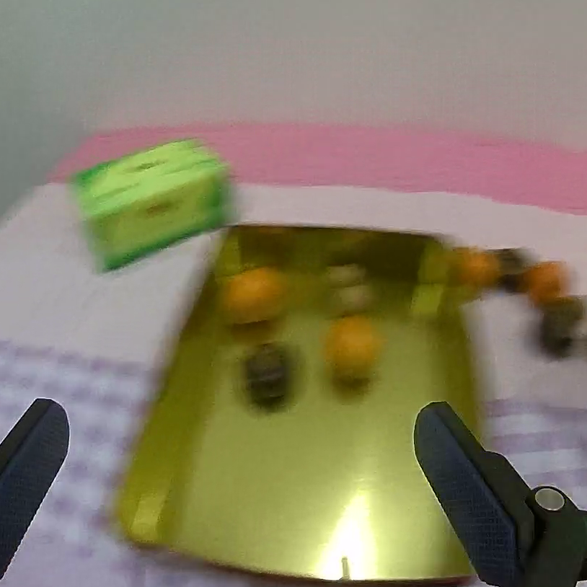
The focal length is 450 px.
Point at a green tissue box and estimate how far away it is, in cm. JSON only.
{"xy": [143, 201], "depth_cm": 36.1}
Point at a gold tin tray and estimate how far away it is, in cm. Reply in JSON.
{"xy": [316, 487], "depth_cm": 22.4}
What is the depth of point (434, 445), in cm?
9.4
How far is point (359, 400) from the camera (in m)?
0.26
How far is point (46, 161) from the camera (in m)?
0.70
